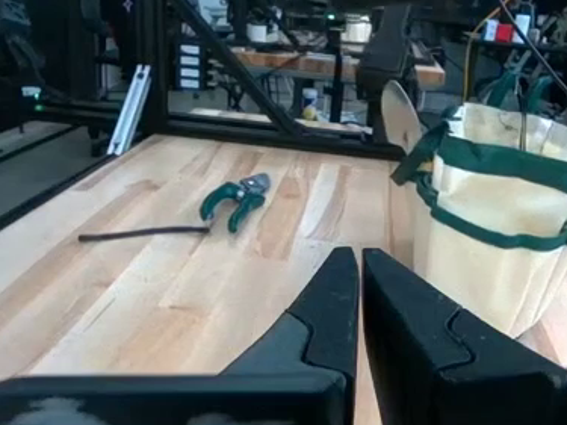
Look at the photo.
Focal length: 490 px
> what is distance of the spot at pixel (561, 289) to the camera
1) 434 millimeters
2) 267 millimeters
1
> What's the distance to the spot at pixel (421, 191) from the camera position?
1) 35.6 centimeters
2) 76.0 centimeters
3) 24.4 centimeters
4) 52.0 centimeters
1
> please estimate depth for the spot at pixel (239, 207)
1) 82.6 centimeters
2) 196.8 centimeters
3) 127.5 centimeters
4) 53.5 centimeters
4
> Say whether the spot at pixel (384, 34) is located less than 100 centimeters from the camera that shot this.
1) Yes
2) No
1
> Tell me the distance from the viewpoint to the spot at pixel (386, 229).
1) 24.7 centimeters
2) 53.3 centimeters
2
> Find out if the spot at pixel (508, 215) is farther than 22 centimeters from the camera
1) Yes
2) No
1
